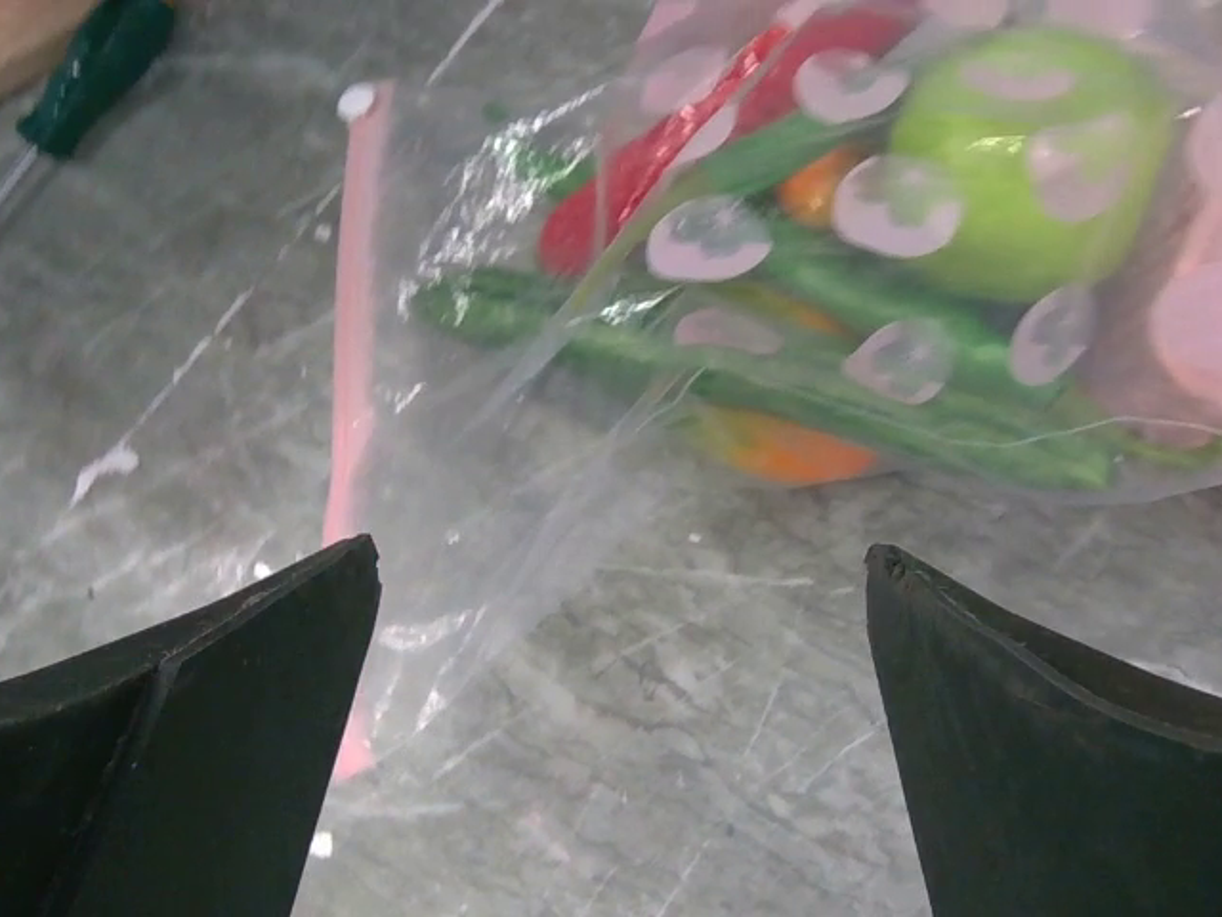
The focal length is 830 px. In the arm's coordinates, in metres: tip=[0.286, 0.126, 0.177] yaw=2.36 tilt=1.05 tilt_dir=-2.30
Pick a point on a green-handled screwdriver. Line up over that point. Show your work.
Green-handled screwdriver: pixel (111, 42)
Where the gripper would land: (674, 583)
Offset right in the image ~ -0.237 m
Offset up in the image ~ 0.226 m
Image right, in the arm's axes = (cos(yaw), sin(yaw)) = (cos(2.36), sin(2.36)) = (-0.710, 0.704)
Image up, in the arm's axes = (-sin(yaw), cos(yaw)) = (-0.704, -0.710)
Move = offset right * image right + offset up * image up = -0.237 * (-0.710, 0.704) + 0.226 * (-0.704, -0.710) = (0.009, -0.327) m
New position = tip + move = (0.286, 0.126) + (0.009, -0.327) = (0.295, -0.201) m
Length of the move = sqrt(0.009**2 + (-0.327)**2) = 0.327 m
Lined up before the move (within 0.02 m)? 0.327 >= 0.02, so no
